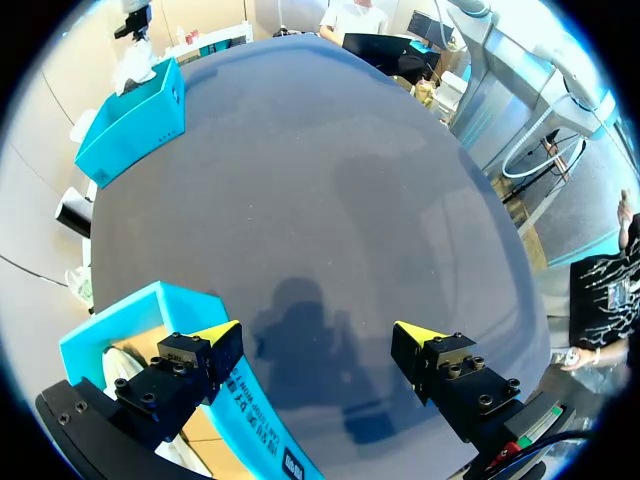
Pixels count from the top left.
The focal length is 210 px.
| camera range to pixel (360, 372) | 258mm |
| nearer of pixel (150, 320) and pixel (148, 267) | Pixel (150, 320) |
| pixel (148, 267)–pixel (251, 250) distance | 205mm |
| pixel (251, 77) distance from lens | 476mm |
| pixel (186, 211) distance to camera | 322mm |
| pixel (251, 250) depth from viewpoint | 307mm |
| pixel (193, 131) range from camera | 389mm |
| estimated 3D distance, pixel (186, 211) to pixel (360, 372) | 386mm |
